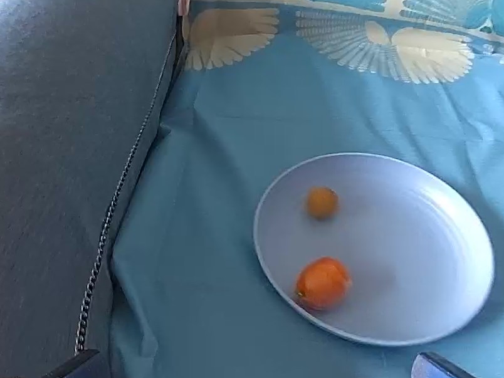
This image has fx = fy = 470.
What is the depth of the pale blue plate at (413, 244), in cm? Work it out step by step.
Actual span ≈ 19.9 cm
Edge pixels: (259, 203), (487, 295)
Apparent span = √((487 − 259)² + (295 − 203)²) = 246 px
Distance from the camera = focal length × actual span ÷ apparent span = 470 × 19.9 ÷ 246 = 38.0 cm
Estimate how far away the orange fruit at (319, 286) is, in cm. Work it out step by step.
Actual span ≈ 4.2 cm
Edge pixels: (301, 305), (342, 264)
Apparent span = √((342 − 301)² + (305 − 264)²) = 58 px
Distance from the camera = focal length × actual span ÷ apparent span = 470 × 4.2 ÷ 58 = 34.0 cm
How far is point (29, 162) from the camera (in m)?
0.255
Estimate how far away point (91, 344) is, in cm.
28.0
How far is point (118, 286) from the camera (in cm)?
34.2
